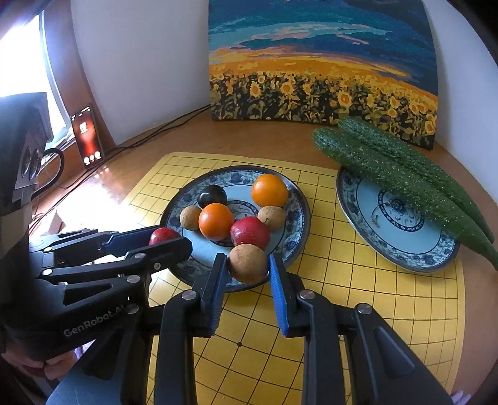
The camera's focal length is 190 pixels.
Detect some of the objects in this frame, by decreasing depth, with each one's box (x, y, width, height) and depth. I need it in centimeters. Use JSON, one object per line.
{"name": "dark purple plum", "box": [198, 184, 29, 25], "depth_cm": 18.4}
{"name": "orange fruit", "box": [251, 174, 37, 33], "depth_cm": 17.1}
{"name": "blue and white plate", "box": [160, 165, 150, 127], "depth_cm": 16.1}
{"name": "orange fruit", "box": [198, 203, 36, 38], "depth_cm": 15.7}
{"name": "blue and white plate", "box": [336, 166, 123, 107], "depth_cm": 14.6}
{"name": "red apple", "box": [230, 217, 40, 33], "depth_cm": 14.4}
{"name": "red apple", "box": [148, 227, 33, 18], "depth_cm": 13.5}

